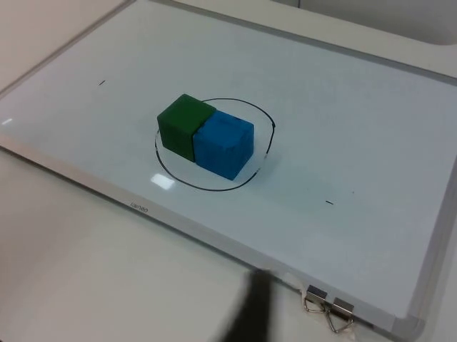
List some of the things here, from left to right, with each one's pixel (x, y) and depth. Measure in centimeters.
green cube: [178, 124], 47.9 cm
blue cube: [223, 144], 45.4 cm
whiteboard: [347, 196], 47.1 cm

